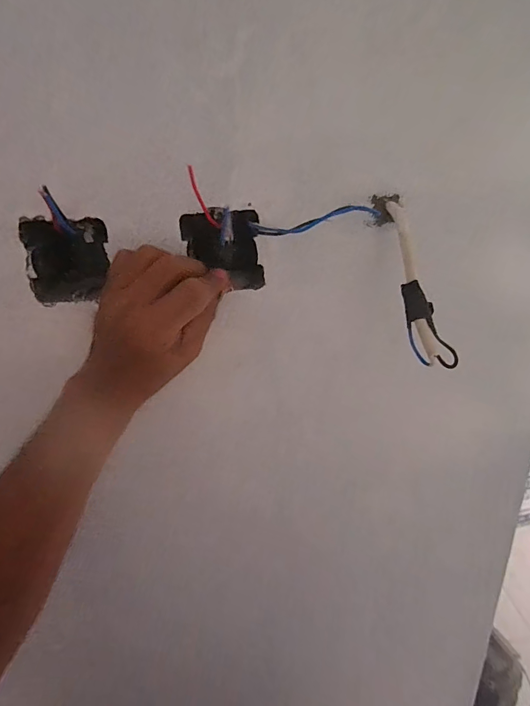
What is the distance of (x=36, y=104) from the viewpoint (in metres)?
0.268

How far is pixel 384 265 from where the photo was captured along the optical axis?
321 millimetres

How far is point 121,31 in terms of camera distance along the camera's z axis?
0.252 m

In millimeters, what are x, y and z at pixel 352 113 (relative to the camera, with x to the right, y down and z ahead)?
(67, -183, 277)

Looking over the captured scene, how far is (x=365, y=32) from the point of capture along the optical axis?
0.834ft

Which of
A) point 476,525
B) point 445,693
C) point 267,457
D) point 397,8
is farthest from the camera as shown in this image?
point 445,693

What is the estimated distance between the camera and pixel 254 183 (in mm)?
295

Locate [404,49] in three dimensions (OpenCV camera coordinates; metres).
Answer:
(0.102, -0.223, 0.261)

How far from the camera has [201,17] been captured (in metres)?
0.247

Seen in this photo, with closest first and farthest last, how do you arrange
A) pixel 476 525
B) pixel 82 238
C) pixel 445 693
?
pixel 82 238, pixel 476 525, pixel 445 693

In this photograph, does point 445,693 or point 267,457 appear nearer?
point 267,457

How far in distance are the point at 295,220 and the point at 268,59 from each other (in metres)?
0.113

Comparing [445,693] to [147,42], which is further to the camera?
[445,693]

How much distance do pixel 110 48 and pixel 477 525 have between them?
0.573 m

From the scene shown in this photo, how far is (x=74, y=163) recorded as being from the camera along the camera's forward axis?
28.1 cm

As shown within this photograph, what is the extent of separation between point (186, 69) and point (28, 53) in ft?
0.350

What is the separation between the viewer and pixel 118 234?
0.305 m

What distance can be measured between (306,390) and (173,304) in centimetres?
16.2

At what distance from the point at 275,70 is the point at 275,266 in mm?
143

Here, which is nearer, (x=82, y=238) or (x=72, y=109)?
(x=72, y=109)

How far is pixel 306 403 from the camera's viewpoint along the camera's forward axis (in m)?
0.381

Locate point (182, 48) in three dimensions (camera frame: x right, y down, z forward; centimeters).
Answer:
(-5.7, -21.3, 25.5)

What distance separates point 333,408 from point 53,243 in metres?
0.291
